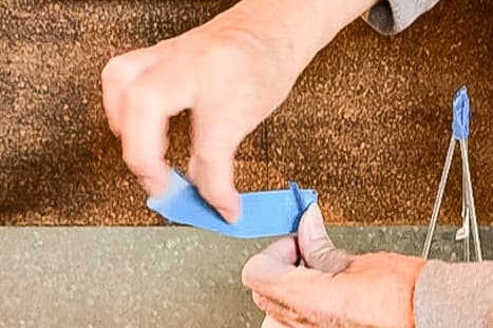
the folded piece of blue tape seen at (252, 209) width, estimated: 31 mm.
object length the folded piece of blue tape seen at (252, 209): 122 mm.
the folded piece of blue tape seen at (252, 209) z distance from camera: 1172 mm.
